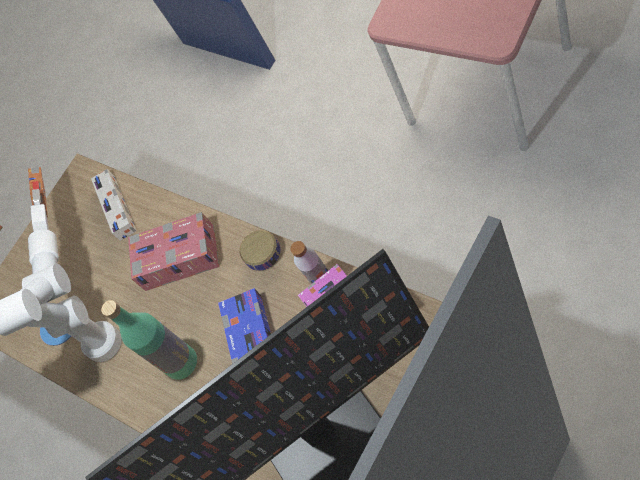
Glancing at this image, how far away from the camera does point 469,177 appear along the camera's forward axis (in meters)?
2.802

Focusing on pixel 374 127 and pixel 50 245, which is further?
pixel 374 127

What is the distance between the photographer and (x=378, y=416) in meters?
1.739

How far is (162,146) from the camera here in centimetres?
325.2

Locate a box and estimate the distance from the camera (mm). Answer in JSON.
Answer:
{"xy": [173, 252], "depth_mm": 1994}

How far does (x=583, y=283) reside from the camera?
2537 millimetres

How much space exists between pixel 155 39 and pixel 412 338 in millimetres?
2239

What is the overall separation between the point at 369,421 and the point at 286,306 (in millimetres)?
318

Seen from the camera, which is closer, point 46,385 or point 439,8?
point 439,8

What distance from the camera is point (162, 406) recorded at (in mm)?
1907

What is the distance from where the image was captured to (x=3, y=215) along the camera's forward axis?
10.972 feet

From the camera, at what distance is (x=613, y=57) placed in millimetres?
2833

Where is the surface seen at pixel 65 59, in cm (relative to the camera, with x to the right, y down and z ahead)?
(-100.1, -71.0, 361.8)

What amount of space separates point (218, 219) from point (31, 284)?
469 mm

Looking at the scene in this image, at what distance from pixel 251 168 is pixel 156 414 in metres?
1.328

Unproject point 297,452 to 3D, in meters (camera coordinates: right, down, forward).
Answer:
(-0.043, 0.406, 1.758)

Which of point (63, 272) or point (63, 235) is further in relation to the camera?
point (63, 235)

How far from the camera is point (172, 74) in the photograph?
11.142 ft
